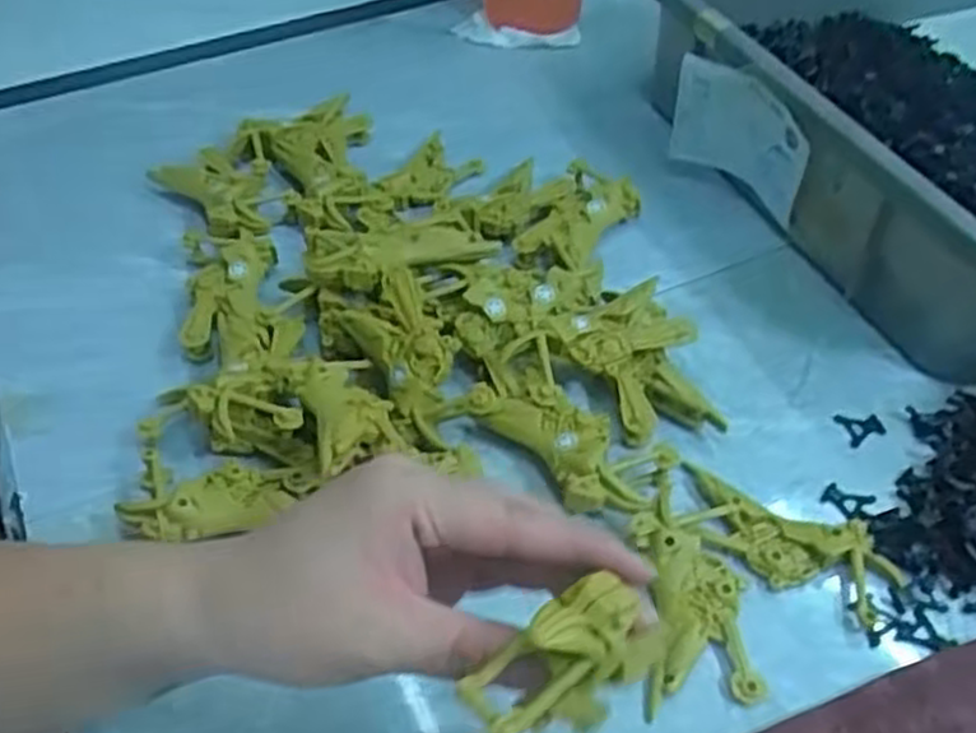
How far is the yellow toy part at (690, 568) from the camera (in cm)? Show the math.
Endpoints: (657, 448), (675, 695)
Actual size ≈ 10.7 cm
Size in the image = √((675 − 657)² + (695 − 448)²) = 248 px
Focal length ≈ 930 px
Depth = focal length × actual size / size in the image = 930 × 10.7 / 248 = 40.1 cm
